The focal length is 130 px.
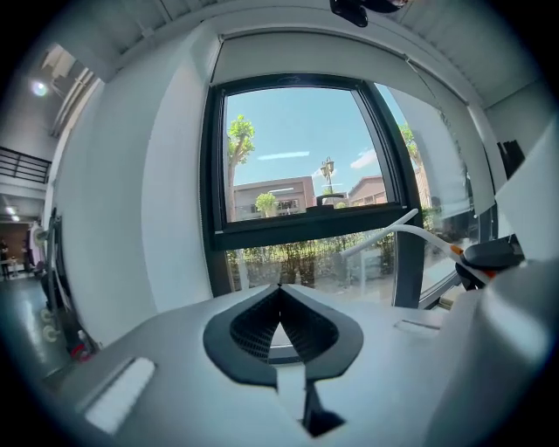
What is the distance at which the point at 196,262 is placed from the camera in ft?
1.196

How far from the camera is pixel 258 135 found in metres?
0.521

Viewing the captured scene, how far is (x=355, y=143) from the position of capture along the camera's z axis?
1.719ft

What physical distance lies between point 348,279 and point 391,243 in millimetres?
279

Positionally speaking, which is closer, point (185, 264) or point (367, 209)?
point (185, 264)

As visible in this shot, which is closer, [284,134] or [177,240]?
[177,240]

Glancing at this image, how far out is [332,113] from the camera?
20.69 inches

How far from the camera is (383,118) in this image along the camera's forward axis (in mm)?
450

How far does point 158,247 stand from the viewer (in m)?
0.227

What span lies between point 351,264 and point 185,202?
2.191 ft

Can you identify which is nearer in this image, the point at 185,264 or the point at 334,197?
the point at 185,264

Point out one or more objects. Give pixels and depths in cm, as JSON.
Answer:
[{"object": "squeegee", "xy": [394, 230], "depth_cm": 19.5}]

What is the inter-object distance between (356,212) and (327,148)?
1.003ft

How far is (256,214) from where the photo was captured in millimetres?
512

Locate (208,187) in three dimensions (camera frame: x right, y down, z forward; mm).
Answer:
(-259, -123, 443)

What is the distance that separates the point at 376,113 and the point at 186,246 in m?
0.984

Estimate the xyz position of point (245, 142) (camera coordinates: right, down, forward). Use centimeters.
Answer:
(-14.4, -34.2, 51.9)

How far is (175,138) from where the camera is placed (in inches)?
11.24
